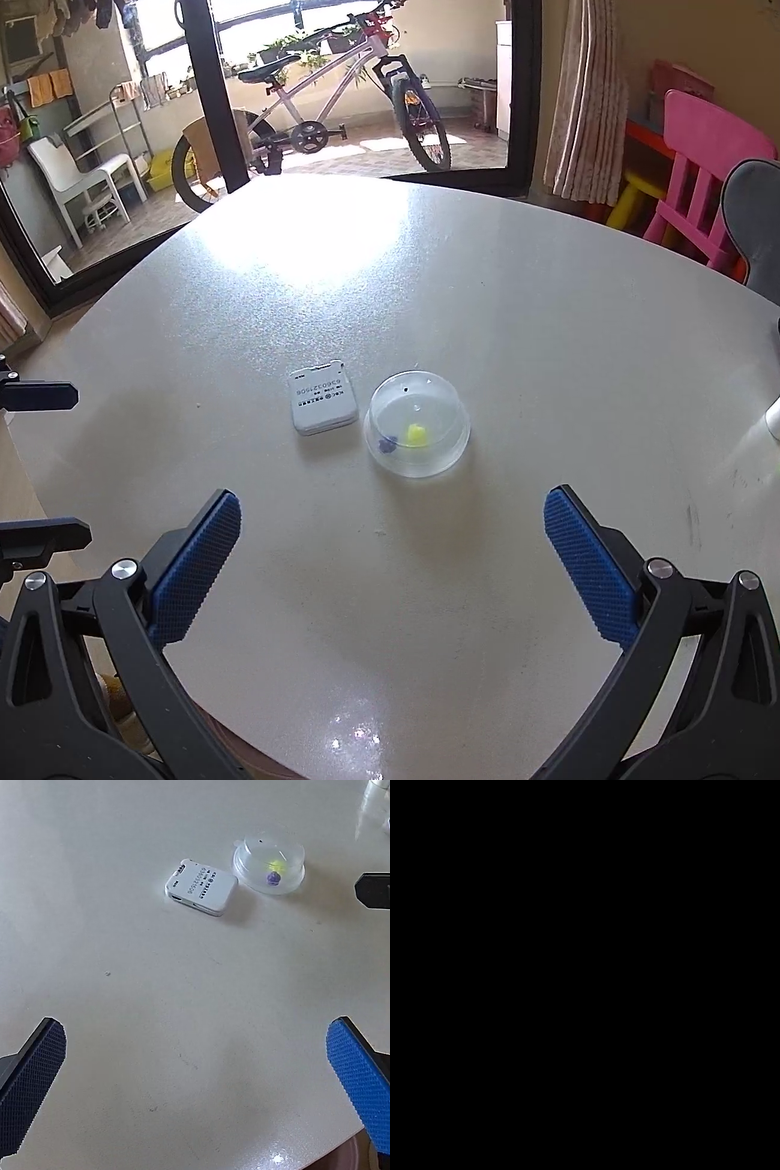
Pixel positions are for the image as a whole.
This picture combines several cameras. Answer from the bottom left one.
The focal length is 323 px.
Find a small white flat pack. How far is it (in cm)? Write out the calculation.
Location: (200, 893)
Edge pixels: (171, 874), (228, 897)
Size in the image = √((228 - 171)² + (897 - 874)²) = 61 px
Physical size ≈ 4.6 cm
Distance = focal length · physical size / size in the image = 323 · 4.6 / 61 = 24.4 cm
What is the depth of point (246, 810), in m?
0.31
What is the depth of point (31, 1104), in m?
0.08
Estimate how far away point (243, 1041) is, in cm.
18.1
